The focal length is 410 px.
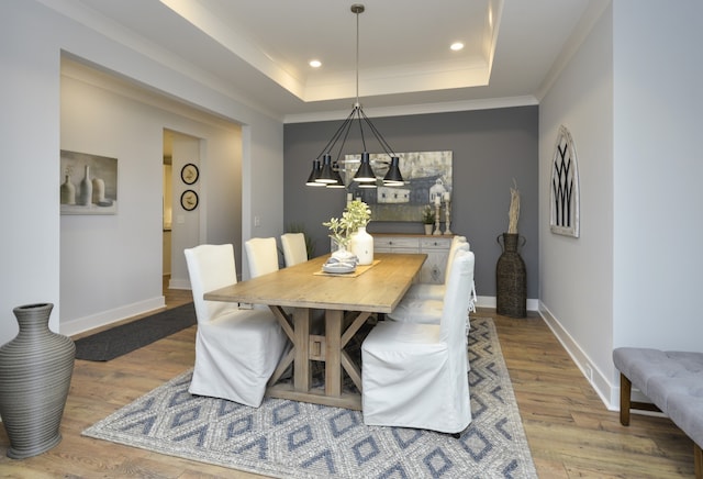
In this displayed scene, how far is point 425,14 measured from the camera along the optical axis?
134 inches

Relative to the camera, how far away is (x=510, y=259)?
4.63 m

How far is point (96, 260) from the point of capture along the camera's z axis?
4238mm

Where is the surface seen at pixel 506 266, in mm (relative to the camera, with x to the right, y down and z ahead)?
(1757, 304, 4621)

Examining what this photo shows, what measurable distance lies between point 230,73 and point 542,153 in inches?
139

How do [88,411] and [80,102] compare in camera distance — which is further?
[80,102]

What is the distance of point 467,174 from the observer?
5168 millimetres

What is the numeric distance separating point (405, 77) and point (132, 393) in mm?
4051

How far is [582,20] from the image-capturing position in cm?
288

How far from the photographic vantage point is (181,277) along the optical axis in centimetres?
645

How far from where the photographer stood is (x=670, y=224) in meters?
2.33

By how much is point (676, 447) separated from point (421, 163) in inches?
153

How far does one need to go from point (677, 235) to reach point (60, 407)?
342cm

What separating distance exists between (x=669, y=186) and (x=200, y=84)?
154 inches

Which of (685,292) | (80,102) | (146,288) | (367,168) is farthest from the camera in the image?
(146,288)

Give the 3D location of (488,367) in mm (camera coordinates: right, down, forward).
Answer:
(1020, 955, 3049)

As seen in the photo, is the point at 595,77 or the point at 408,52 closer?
the point at 595,77

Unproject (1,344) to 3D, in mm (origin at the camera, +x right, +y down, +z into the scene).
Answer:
(-2011, 603, 2350)

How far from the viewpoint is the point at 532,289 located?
4.98 m

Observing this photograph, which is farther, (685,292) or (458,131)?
(458,131)

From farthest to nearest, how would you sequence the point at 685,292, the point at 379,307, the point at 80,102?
the point at 80,102, the point at 685,292, the point at 379,307

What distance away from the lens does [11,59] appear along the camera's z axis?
2340 mm

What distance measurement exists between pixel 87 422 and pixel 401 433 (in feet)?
5.61
